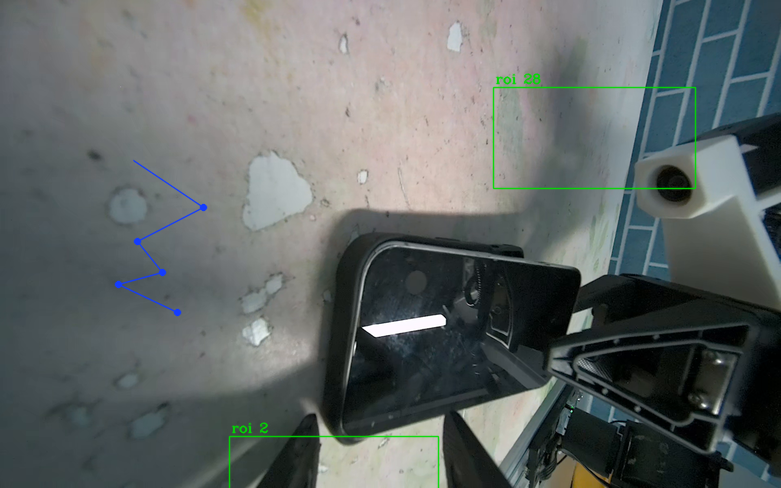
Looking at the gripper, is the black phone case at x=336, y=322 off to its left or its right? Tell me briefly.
Easy: left.
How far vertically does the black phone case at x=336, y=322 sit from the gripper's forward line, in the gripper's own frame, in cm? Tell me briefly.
Should be 2.9 centimeters up.
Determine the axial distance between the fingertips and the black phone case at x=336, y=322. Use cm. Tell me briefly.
Approx. 1.5 centimeters.
